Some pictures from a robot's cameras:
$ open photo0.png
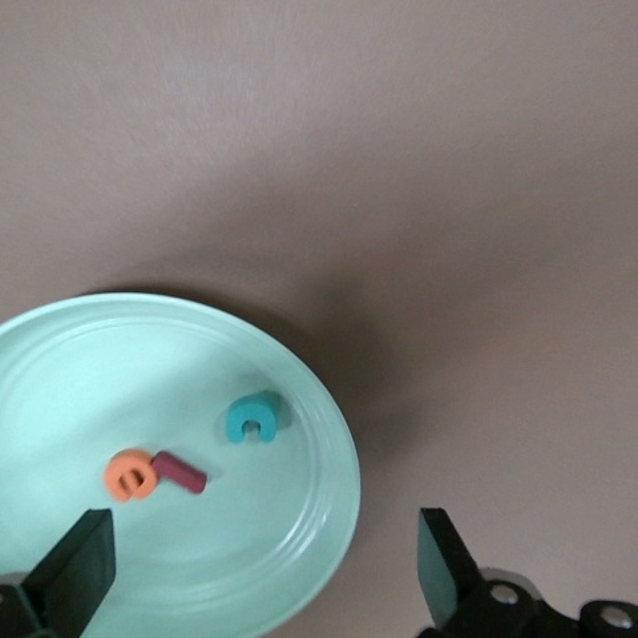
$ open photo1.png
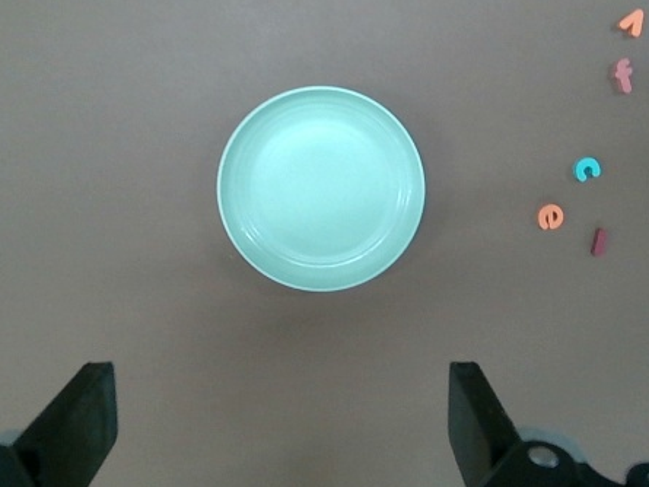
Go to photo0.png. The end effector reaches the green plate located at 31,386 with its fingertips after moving 4 in to the left, 1 in up and 3 in forward.
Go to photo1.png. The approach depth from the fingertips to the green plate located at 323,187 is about 16 in.
